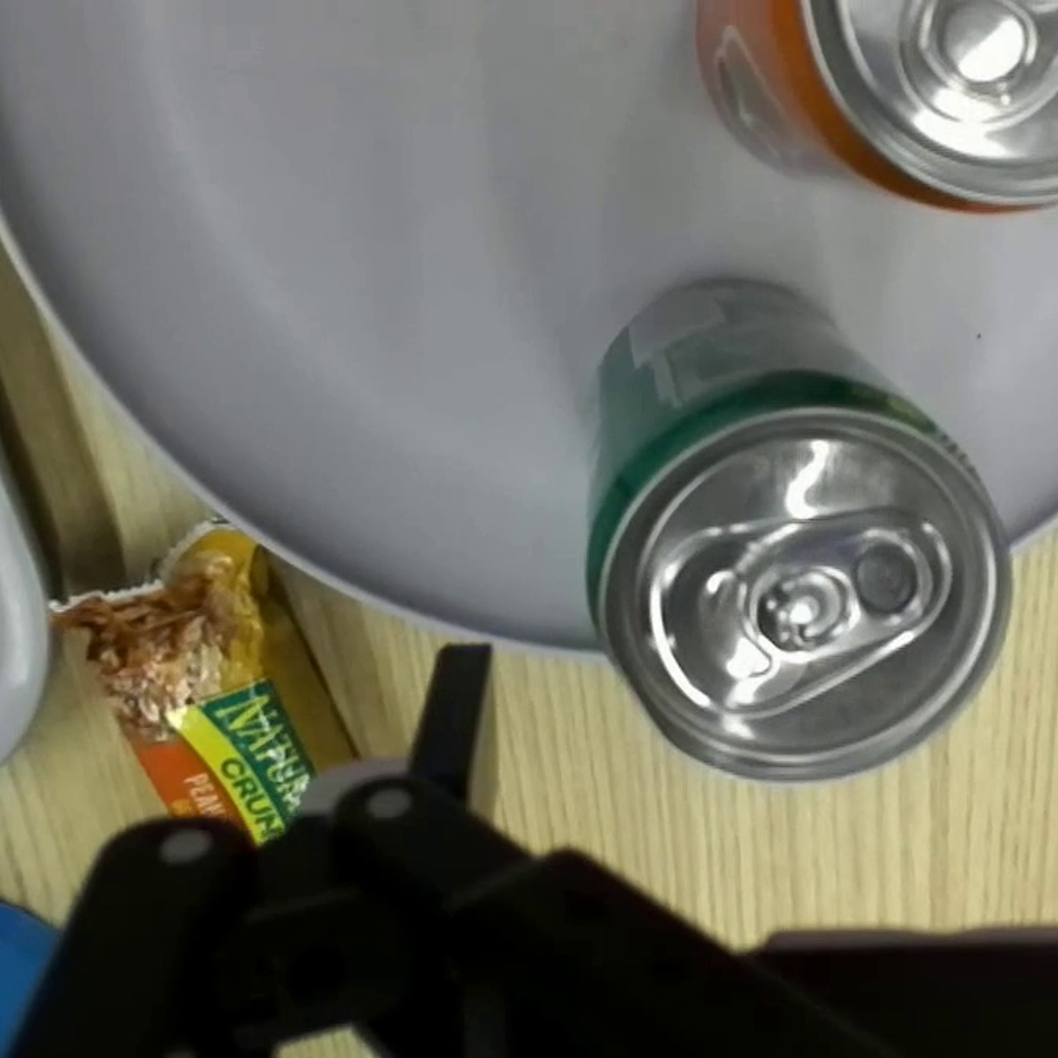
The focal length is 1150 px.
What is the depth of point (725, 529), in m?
0.15
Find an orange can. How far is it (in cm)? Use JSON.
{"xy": [973, 104], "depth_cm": 12.9}
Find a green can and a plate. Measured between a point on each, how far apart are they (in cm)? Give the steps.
Green can: pixel (799, 560), depth ≈ 14.9 cm
Plate: pixel (351, 202), depth ≈ 23.5 cm
Difference across the image ≈ 10.5 cm
Depth difference = 23.5 - 14.9 = 8.6 cm
Straight-line distance = √(difference across the image² + depth difference²) = √(10.5² + 8.6²) = 13.6 cm
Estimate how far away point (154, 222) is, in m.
0.23
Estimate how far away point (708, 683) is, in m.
0.15
